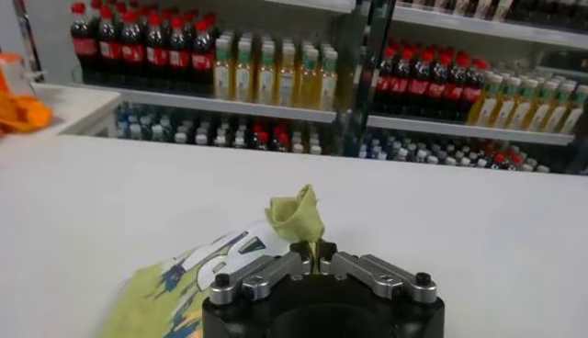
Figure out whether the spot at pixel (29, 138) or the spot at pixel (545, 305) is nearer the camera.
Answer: The spot at pixel (545, 305).
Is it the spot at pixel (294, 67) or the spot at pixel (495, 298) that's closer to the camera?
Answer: The spot at pixel (495, 298).
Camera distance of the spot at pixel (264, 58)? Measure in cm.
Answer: Approx. 99.4cm.
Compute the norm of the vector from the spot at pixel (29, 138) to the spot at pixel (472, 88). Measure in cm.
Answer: Approx. 126.9cm.
